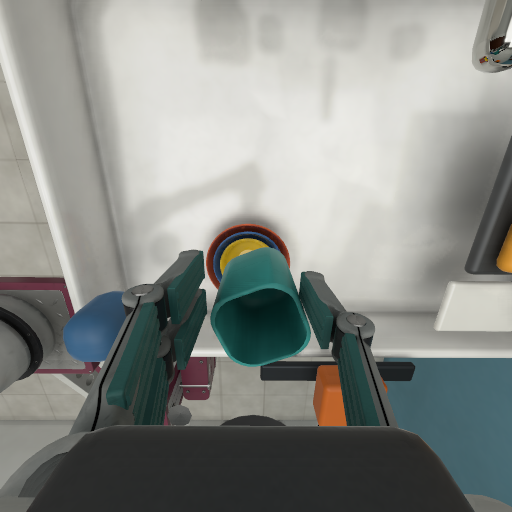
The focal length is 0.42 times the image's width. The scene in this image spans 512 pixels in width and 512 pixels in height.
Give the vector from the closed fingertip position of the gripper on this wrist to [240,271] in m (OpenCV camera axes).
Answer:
(-0.009, -0.013, 0.026)

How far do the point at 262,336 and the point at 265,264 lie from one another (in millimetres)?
56

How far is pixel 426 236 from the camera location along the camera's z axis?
448 millimetres

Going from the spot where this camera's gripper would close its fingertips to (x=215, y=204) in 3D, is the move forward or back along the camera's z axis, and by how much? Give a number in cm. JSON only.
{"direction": "forward", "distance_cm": 29.1}

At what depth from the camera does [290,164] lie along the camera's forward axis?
0.400 m

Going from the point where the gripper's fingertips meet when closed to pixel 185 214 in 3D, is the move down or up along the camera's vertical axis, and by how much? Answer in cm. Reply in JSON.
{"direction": "up", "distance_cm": 10.1}

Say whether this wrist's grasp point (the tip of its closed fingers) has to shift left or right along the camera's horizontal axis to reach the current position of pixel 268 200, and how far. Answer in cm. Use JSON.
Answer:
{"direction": "right", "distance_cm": 2.5}

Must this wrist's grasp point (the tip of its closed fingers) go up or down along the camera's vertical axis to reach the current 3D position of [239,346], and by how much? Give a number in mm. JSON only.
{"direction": "down", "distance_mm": 39}

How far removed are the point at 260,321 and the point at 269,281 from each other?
0.069m

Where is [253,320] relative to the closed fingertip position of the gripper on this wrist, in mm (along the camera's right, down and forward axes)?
(0, 30, 58)

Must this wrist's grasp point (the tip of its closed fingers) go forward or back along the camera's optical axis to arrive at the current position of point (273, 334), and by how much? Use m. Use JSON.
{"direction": "forward", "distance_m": 0.035}

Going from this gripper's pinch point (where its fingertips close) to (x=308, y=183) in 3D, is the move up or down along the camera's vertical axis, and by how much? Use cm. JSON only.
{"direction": "up", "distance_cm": 15.3}

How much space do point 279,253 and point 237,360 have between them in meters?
0.083

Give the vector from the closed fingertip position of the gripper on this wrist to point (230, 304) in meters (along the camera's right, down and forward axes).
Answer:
(-0.018, 0.014, 0.048)

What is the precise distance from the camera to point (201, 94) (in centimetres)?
36.2

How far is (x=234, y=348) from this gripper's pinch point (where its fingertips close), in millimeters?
45

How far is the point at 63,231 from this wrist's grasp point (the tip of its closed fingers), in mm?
332

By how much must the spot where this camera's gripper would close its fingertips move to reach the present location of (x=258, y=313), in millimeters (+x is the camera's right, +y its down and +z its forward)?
(4, 26, 66)

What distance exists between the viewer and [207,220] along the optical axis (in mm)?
432

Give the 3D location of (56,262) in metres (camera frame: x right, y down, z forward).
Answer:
(-1.084, 0.035, 1.247)
